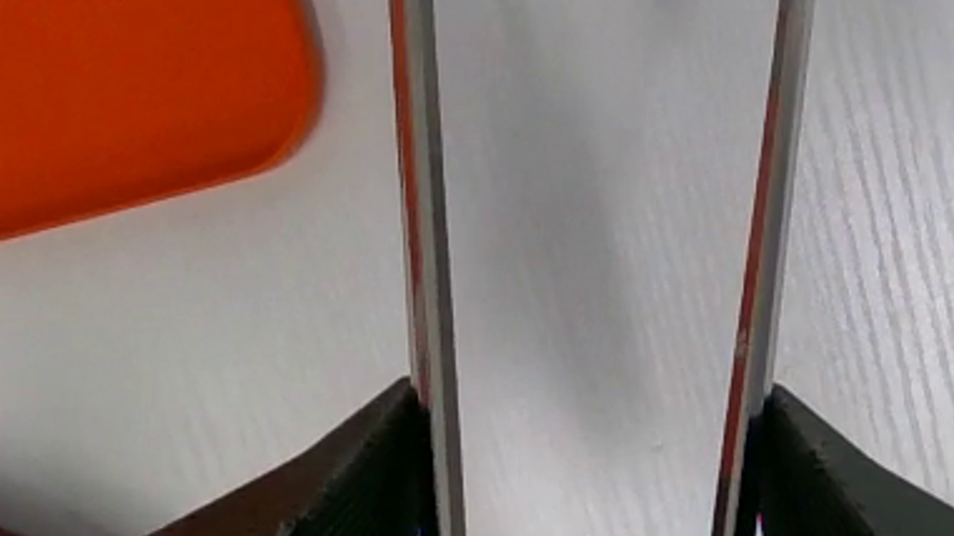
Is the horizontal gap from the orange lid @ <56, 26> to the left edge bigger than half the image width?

no

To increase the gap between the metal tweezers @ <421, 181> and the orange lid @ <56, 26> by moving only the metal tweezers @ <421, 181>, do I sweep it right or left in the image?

right

